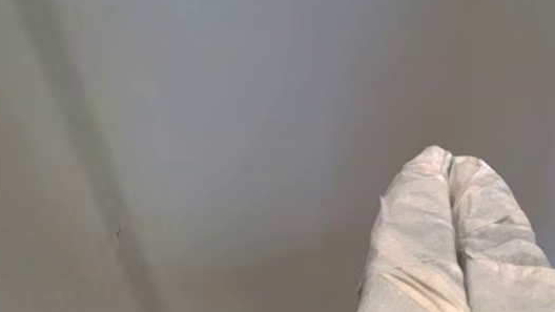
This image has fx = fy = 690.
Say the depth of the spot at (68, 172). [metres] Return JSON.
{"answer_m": 0.490}
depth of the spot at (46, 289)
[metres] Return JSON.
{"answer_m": 0.549}
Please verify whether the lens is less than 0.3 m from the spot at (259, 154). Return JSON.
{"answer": false}
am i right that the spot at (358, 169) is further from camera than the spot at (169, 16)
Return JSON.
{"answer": true}
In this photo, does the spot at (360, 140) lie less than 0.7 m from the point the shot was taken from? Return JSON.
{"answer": true}
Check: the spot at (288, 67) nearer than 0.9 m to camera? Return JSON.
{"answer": true}
